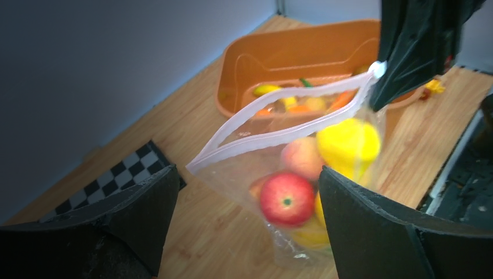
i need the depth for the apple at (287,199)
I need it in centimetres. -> The camera is 31.0 cm from the apple at (287,199).
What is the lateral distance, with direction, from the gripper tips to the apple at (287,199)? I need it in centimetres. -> My estimate is 4.6 cm right.
